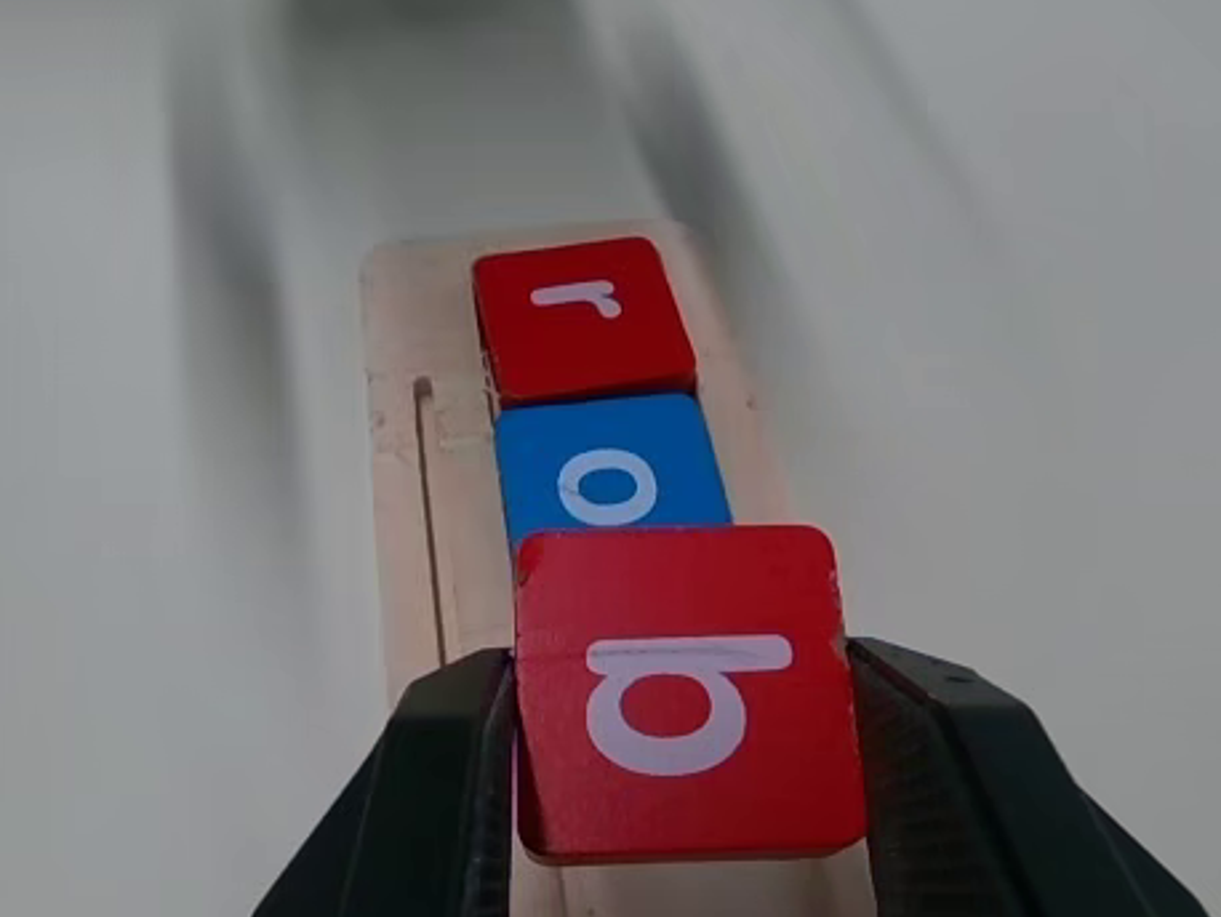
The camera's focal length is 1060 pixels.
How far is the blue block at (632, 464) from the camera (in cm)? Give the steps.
Real size ≈ 3.1 cm
Edge pixels: (502, 479), (712, 456)
Size in the image = sqrt((712 - 502)^2 + (479 - 456)^2) = 211 px
Distance from the camera = focal length * real size / size in the image = 1060 * 3.1 / 211 = 15.6 cm
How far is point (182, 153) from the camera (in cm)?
20.3
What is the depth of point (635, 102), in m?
0.213
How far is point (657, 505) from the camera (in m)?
0.153
